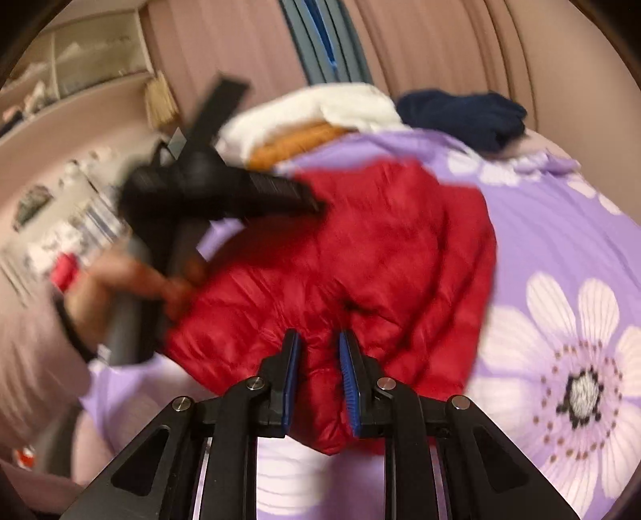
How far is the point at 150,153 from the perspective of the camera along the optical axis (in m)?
1.18

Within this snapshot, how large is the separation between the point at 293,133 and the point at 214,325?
65.6cm

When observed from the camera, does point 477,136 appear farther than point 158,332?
Yes

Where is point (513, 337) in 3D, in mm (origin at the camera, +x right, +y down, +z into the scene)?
(163, 52, 157)

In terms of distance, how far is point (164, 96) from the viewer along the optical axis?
1.11 metres

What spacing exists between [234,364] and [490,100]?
689 mm

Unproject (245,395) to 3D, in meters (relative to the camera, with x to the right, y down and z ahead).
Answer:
(-0.023, 0.038, 0.069)

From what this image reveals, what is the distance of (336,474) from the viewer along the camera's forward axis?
0.418ft

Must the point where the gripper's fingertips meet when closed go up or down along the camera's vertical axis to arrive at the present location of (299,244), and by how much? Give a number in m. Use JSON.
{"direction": "up", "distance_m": 0.055}

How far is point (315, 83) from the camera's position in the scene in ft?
3.51

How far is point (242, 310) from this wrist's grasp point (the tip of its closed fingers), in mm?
47

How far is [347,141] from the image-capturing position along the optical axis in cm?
55.5

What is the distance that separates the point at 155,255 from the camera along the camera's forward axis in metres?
0.12

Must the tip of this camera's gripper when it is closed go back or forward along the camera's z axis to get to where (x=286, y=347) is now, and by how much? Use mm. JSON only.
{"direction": "back", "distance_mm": 30}

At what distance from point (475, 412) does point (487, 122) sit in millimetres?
565

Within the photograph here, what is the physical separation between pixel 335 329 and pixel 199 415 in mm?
73

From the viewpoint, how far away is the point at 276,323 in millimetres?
124

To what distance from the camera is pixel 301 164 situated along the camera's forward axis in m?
0.61

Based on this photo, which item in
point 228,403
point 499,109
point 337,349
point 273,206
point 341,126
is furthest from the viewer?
point 341,126

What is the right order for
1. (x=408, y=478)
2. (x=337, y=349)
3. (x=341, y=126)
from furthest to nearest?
(x=341, y=126)
(x=337, y=349)
(x=408, y=478)

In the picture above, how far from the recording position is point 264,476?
0.13 meters

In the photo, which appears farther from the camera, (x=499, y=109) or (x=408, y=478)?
(x=499, y=109)

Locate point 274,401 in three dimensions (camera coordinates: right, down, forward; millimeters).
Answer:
(-15, 41, 72)

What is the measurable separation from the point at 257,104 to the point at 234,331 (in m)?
1.59

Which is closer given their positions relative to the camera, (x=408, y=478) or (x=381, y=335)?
(x=408, y=478)

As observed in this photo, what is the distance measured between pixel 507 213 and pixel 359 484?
371 millimetres

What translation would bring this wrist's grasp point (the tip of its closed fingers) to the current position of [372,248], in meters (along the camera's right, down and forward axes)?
(0.028, -0.051, 0.005)
